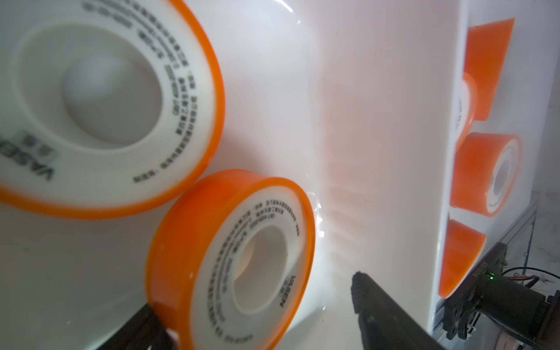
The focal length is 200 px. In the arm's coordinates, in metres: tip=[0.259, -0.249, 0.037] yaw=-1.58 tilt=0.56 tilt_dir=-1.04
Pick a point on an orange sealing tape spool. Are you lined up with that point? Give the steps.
Orange sealing tape spool: at (488, 153)
Spot straight below the gripper: (277, 283)
Error right in the image ≈ 0.188 m
Error up in the image ≈ 0.051 m
Image right, in the arm's axes = (cos(yaw), sin(yaw)) = (cos(-1.58), sin(-1.58)) = (-0.009, -1.000)
Image up, in the arm's axes = (-sin(yaw), cos(yaw)) = (1.000, -0.009)
Move = error right * image right + error up * image up = 0.188 * (-0.009, -1.000) + 0.051 * (1.000, -0.009) = (0.049, -0.188) m
Target = tip + move = (0.259, -0.249) + (0.049, -0.188) = (0.308, -0.437) m
Length of the move = sqrt(0.049^2 + (-0.188)^2) = 0.194 m
Lined up (within 0.02 m)? 0.194 >= 0.02, so no
